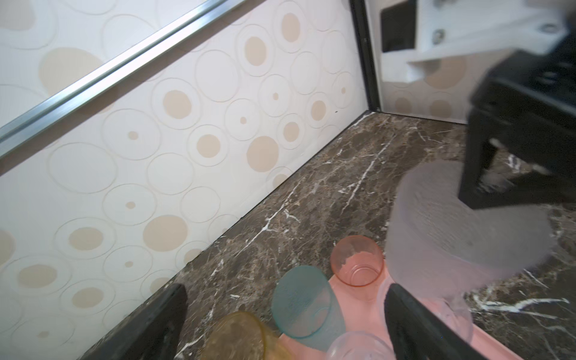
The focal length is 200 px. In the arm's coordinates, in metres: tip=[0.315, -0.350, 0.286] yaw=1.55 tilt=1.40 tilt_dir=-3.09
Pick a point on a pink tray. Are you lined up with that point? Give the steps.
Pink tray: at (361, 313)
Spot straight below the gripper: below the picture
Gap right in the picture ≈ 0.007 m
Gap up in the picture ≈ 0.086 m
Picture right, in the arm's axes = (cos(yaw), sin(yaw)) = (cos(1.55), sin(1.55)) = (0.021, 1.000)
Picture up, in the arm's axes = (-sin(yaw), cos(yaw)) = (-1.000, 0.021)
Move = gap right × picture right + gap up × picture up = 0.007 × (0.021, 1.000) + 0.086 × (-1.000, 0.021) = (-0.086, 0.009) m
Target = tip + move = (0.315, -0.350) + (-0.086, 0.009) = (0.229, -0.341) m
Distance to move = √((-0.086)² + 0.009²) = 0.086 m
Lined up (within 0.02 m)? 0.086 ≥ 0.02, so no
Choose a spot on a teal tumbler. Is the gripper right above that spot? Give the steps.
Teal tumbler: at (307, 313)
Spot straight below the gripper: below the picture
Gap right in the picture ≈ -0.043 m
Gap up in the picture ≈ 0.057 m
Picture right, in the arm's axes = (cos(yaw), sin(yaw)) = (cos(1.55), sin(1.55)) = (0.021, 1.000)
Picture up, in the arm's axes = (-sin(yaw), cos(yaw)) = (-1.000, 0.021)
Move = gap right × picture right + gap up × picture up = -0.043 × (0.021, 1.000) + 0.057 × (-1.000, 0.021) = (-0.058, -0.042) m
Target = tip + move = (0.315, -0.350) + (-0.058, -0.042) = (0.257, -0.392) m
Distance to move = √((-0.058)² + (-0.042)²) = 0.072 m
Lined up (within 0.02 m)? 0.072 ≥ 0.02, so no
